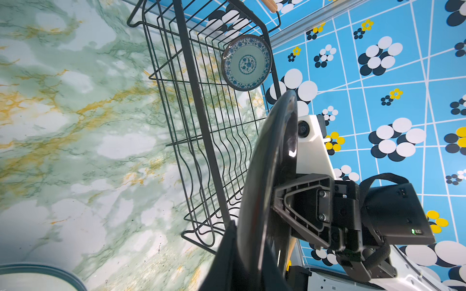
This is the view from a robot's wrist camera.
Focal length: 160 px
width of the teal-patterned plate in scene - 150 millimeters.
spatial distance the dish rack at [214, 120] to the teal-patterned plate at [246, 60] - 195 millimeters.
